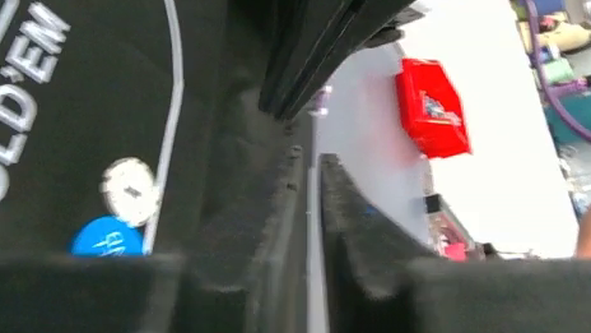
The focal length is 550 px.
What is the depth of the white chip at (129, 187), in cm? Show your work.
Physical size ≈ 3.9 cm
Edges: (116, 161), (146, 222)
Size in the image = √((146 - 116)² + (222 - 161)²) = 68 px
Depth = focal length × physical size / size in the image = 550 × 3.9 / 68 = 31.5 cm
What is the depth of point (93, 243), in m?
0.278
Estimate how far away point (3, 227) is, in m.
0.242
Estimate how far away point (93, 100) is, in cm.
31.3
